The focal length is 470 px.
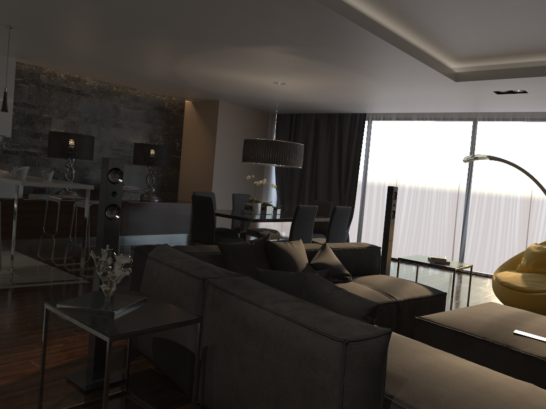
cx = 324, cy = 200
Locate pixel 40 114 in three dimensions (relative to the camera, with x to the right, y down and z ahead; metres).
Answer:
(-4.10, -1.24, 6.78)

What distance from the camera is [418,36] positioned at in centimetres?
440

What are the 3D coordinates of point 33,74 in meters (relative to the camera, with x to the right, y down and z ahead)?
(-4.12, -1.78, 6.66)

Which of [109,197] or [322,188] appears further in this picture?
[322,188]

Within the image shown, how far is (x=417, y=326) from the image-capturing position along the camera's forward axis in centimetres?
320

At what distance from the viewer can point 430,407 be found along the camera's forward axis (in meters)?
1.84

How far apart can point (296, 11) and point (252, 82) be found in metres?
2.91

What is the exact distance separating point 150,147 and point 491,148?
544cm

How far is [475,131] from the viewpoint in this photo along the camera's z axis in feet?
24.4

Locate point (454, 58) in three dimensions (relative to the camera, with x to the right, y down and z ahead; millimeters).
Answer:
(1391, -1509, 5014)

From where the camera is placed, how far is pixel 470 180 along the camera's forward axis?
7.46 m

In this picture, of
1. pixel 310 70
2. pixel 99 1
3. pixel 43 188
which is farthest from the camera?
pixel 43 188

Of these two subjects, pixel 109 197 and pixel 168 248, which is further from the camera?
pixel 168 248

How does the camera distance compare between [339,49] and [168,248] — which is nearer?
[168,248]

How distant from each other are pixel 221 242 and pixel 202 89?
2.87m

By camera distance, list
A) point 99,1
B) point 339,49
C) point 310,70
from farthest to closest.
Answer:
point 310,70 > point 339,49 > point 99,1

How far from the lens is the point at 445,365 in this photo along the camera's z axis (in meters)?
2.24

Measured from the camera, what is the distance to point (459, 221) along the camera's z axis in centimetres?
762

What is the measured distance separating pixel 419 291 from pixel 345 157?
487 centimetres

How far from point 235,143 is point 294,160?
112 inches

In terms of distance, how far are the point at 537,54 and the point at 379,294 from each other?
2899mm

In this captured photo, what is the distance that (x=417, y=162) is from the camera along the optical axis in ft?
26.4

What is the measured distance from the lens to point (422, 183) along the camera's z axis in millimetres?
7966
